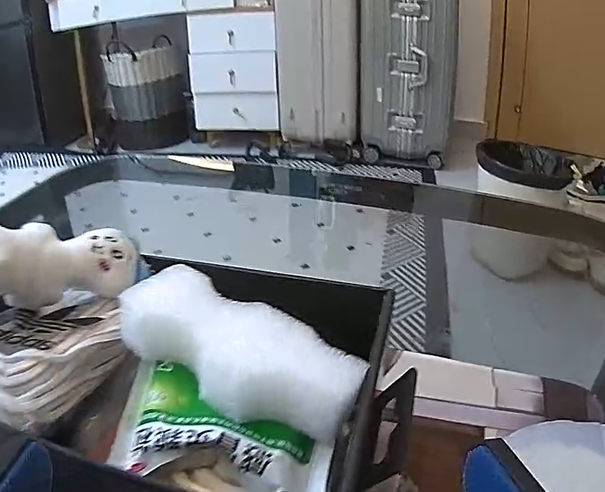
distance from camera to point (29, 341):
6 inches
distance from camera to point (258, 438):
6 inches
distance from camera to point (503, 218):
20 inches
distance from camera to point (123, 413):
6 inches
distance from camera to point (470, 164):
75 inches
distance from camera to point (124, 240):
9 inches
